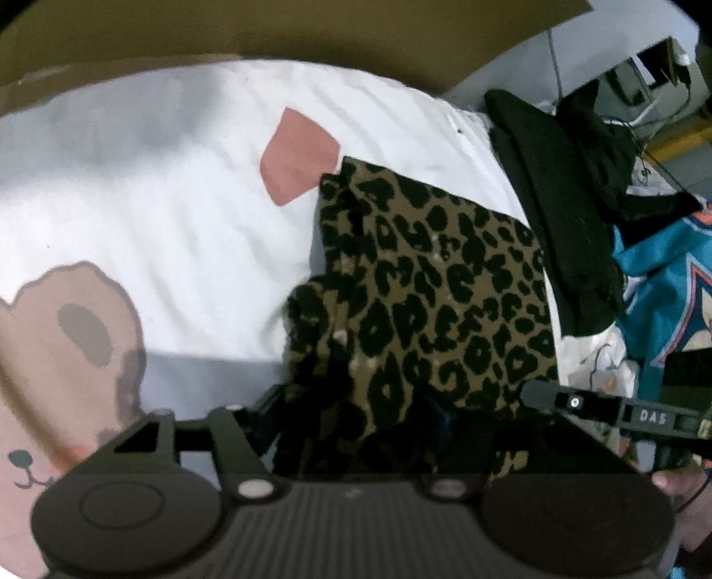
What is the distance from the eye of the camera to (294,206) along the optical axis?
0.181m

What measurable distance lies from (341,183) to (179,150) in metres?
0.101

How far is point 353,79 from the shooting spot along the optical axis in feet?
0.720

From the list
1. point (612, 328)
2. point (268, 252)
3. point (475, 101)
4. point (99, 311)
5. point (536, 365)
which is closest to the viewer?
point (99, 311)

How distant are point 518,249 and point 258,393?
198 mm

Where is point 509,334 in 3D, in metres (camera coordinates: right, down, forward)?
(0.103, 0.012, 0.204)

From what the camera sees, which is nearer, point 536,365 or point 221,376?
point 221,376

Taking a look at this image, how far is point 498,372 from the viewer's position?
0.198 metres

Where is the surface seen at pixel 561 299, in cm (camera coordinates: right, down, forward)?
(19.9, -1.7, 27.4)

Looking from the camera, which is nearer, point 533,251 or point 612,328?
point 533,251

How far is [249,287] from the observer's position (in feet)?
0.519

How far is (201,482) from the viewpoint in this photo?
60 millimetres

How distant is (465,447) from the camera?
7.9 centimetres

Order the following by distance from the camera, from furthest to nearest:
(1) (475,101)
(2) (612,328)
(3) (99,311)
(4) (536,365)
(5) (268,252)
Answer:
1. (2) (612,328)
2. (1) (475,101)
3. (4) (536,365)
4. (5) (268,252)
5. (3) (99,311)

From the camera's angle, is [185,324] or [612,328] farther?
[612,328]

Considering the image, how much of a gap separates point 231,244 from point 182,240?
2.6 cm

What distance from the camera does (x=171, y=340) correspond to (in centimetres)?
13.3

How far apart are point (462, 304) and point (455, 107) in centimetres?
25.2

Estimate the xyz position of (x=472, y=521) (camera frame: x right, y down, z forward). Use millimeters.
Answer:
(21, 38, 49)

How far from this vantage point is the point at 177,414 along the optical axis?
0.128 meters

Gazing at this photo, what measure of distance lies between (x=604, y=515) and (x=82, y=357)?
0.616 feet

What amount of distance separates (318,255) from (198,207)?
74mm

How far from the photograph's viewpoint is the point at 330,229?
161 mm
